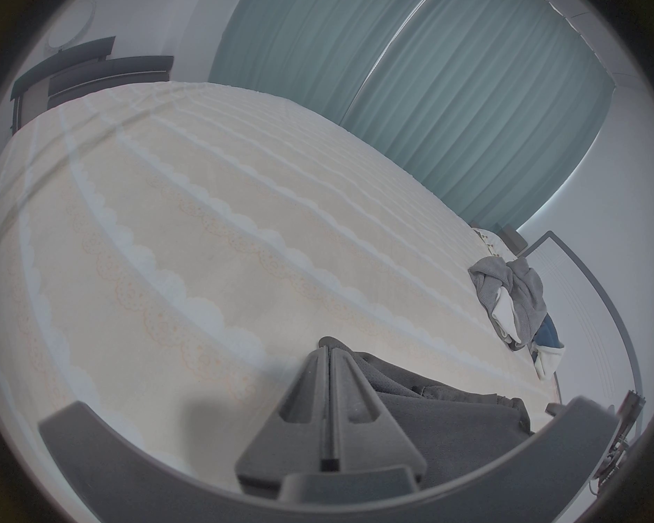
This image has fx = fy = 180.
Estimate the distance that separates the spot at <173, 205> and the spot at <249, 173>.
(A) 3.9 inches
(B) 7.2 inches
(A)
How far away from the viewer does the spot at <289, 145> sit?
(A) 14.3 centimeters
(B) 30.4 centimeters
(B)
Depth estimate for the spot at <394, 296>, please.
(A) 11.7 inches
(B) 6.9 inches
(B)
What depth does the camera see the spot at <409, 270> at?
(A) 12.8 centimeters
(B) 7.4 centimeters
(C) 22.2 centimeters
(C)
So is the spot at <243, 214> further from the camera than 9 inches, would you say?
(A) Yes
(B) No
(B)
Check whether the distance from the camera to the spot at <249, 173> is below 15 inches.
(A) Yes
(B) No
(A)
